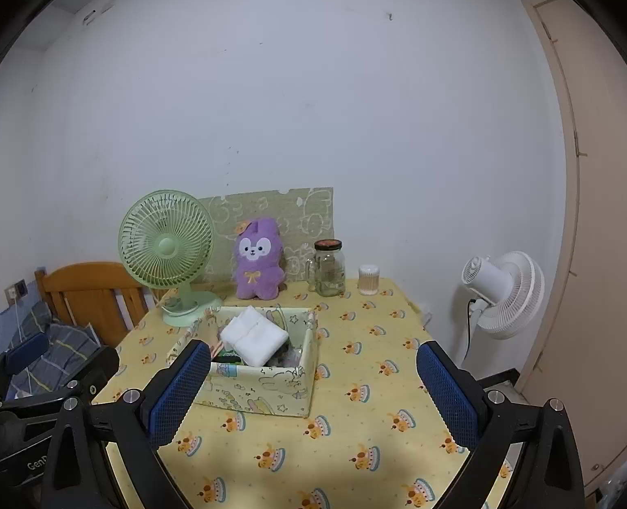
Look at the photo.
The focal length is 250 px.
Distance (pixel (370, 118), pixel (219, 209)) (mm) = 525
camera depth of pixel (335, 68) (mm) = 601
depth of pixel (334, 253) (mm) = 643
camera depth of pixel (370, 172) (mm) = 697
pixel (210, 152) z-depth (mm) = 663
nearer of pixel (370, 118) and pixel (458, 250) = pixel (370, 118)
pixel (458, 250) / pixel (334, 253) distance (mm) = 466
